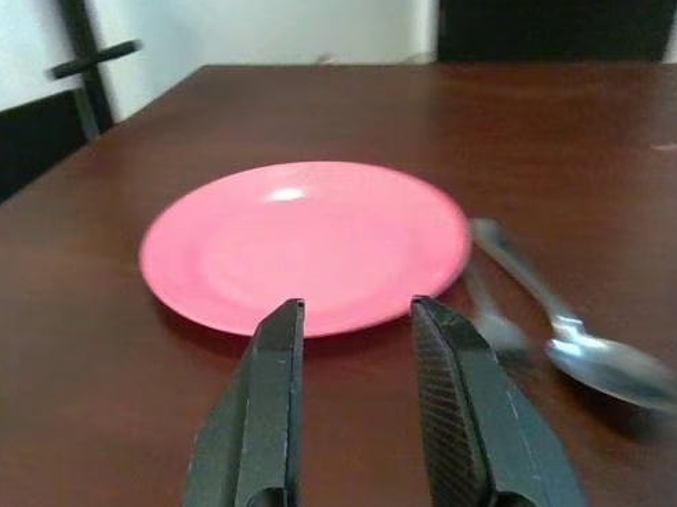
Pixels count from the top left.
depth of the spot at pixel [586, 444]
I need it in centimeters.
23cm, roughly.
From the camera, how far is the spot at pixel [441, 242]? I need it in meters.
0.34m.
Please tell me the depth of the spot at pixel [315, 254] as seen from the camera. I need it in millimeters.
It's roughly 350mm from the lens.
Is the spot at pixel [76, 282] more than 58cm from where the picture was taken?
No.
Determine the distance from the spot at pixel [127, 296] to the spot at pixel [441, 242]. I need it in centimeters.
They're about 19cm apart.
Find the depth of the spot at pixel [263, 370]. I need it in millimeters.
Its depth is about 78mm.
